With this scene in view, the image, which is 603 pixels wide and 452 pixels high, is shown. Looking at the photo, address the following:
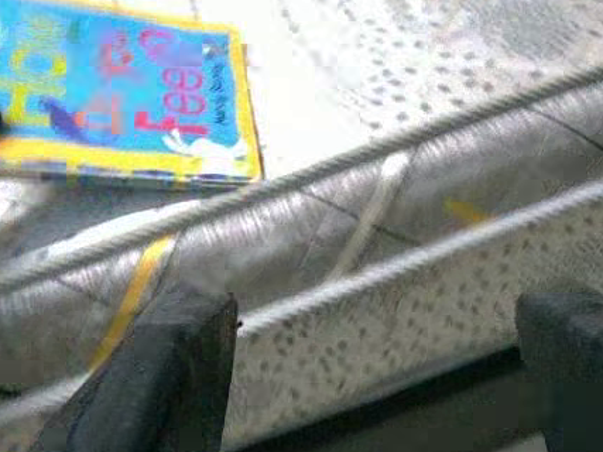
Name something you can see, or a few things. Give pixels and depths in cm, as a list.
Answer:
- book (98, 85): 34.6 cm

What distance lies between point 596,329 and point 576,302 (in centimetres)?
1.3

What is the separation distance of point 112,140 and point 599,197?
0.286 metres

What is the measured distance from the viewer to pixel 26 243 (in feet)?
1.050

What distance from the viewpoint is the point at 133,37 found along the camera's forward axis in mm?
380

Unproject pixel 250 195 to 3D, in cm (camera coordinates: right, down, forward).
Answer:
(-2.8, -1.6, 32.1)

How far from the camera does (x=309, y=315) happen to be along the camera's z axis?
34.1 centimetres

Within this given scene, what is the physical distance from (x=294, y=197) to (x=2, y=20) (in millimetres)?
204

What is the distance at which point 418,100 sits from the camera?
1.152 feet

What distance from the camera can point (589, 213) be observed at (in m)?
0.351

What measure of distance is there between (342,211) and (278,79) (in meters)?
0.127

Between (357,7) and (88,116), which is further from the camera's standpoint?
(357,7)

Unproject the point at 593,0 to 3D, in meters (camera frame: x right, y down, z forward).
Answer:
(0.199, -0.153, 0.387)

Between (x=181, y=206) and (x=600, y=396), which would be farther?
(x=181, y=206)

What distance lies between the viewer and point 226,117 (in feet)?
1.167

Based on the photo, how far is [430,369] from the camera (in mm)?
422

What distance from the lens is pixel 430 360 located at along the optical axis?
0.412 meters

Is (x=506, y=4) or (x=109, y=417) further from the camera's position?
(x=506, y=4)
